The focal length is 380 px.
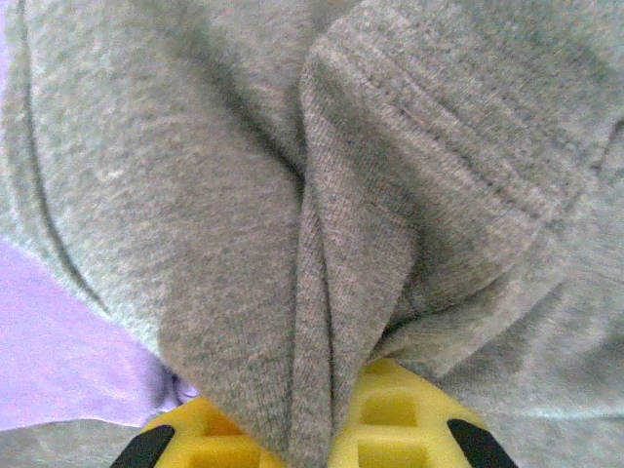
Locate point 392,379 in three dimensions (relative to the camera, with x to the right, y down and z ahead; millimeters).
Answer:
(17, 29, 77)

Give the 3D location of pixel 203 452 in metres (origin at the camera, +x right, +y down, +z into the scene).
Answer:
(-0.016, 0.033, 0.058)

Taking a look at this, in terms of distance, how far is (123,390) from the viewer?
202mm

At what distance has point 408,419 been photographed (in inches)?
2.60

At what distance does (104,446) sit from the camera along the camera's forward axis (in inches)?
9.50

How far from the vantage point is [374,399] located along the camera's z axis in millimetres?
71

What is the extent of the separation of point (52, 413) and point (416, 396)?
9.47 inches

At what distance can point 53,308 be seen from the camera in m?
0.21

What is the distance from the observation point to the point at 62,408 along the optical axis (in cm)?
22.0

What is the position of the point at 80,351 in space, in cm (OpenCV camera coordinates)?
(-12.6, 6.5, 21.1)

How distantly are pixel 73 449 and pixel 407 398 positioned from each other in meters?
0.27

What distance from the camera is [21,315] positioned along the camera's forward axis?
0.720ft

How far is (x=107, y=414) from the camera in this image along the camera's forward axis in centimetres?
20.9

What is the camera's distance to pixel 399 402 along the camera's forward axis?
7.0 cm

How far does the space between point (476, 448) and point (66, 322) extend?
225 mm
